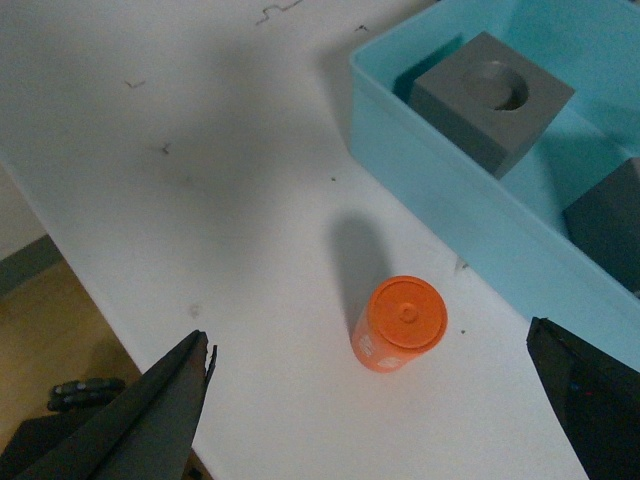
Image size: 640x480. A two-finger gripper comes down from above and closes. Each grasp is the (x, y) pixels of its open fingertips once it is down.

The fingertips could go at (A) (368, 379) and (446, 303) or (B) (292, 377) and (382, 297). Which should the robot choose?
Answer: A

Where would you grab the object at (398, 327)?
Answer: [[358, 287], [436, 366]]

